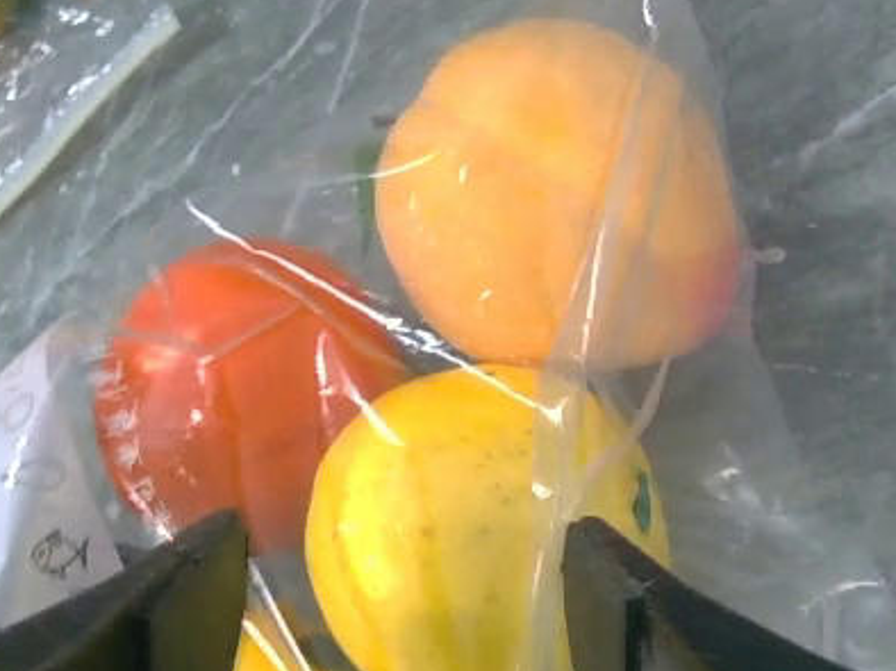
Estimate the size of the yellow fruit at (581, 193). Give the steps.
True size ≈ 7.8 cm
Endpoints: (376, 193), (728, 193)
Size in the image = 728 − 376 = 352 px
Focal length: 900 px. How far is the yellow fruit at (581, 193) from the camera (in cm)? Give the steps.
Distance = focal length × true size / size in the image = 900 × 7.8 / 352 = 19.9 cm
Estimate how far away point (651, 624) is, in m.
0.094
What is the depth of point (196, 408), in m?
0.192
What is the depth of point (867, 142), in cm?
22.7
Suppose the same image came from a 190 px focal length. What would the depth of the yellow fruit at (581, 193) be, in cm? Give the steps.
Distance = focal length × true size / size in the image = 190 × 7.8 / 352 = 4.2 cm
